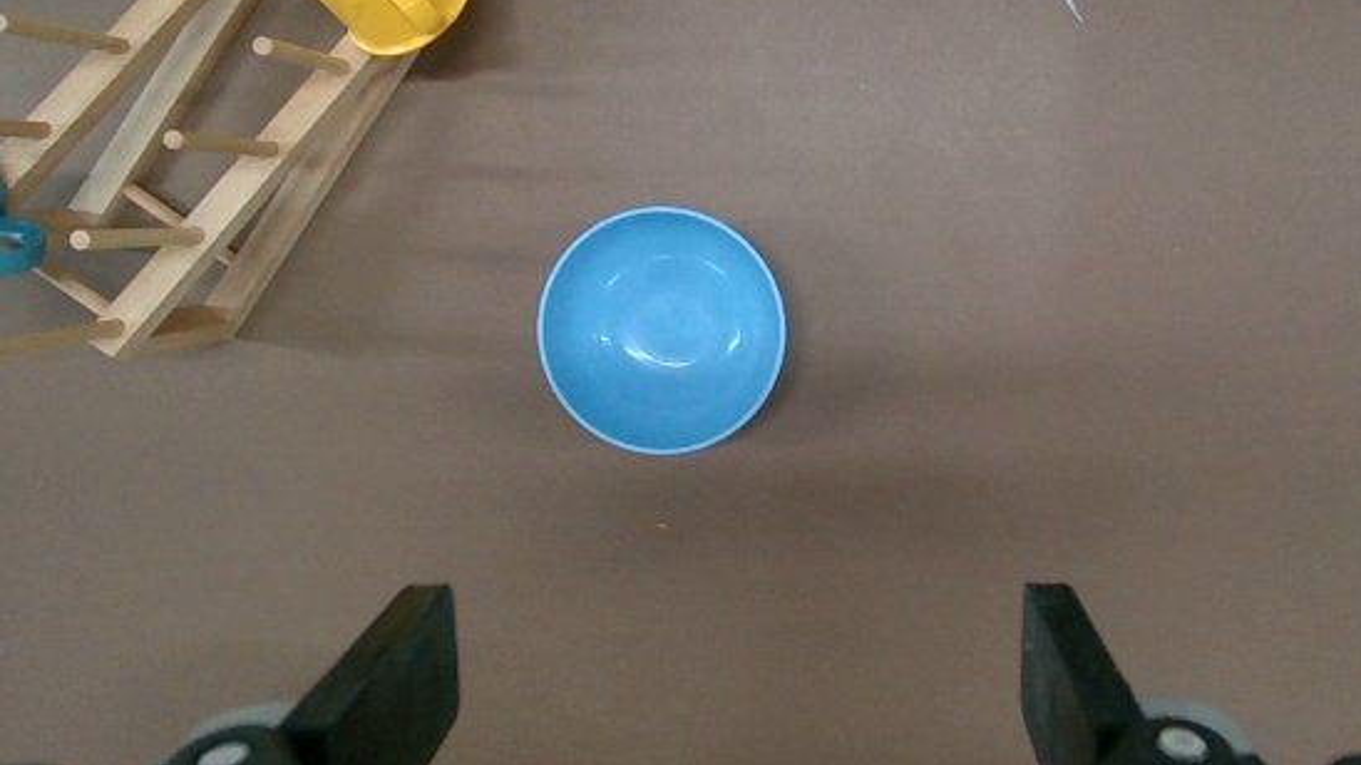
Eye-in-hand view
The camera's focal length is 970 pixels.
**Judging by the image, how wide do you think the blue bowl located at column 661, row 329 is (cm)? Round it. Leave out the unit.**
14

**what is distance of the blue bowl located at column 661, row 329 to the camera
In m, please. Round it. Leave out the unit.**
0.56

